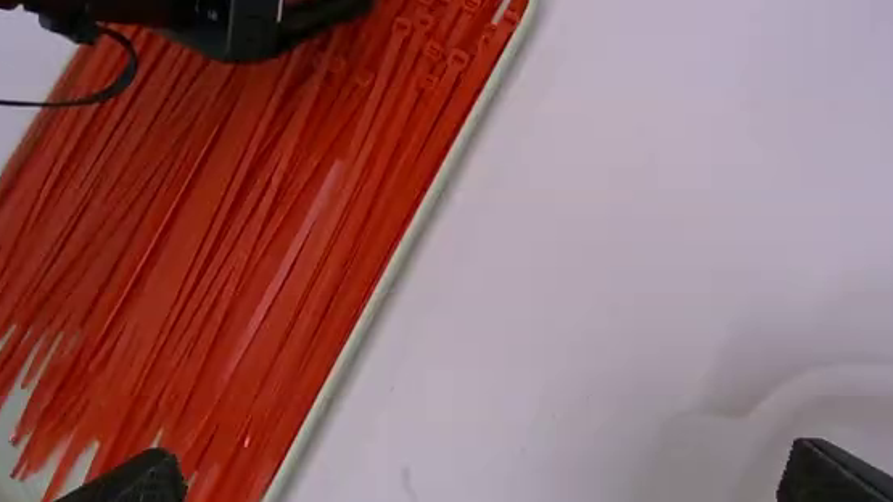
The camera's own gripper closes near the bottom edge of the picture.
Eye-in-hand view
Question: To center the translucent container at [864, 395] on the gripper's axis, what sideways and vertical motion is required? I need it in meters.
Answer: 0.128 m right; 0.063 m down

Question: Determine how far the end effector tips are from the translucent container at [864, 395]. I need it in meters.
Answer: 0.173 m

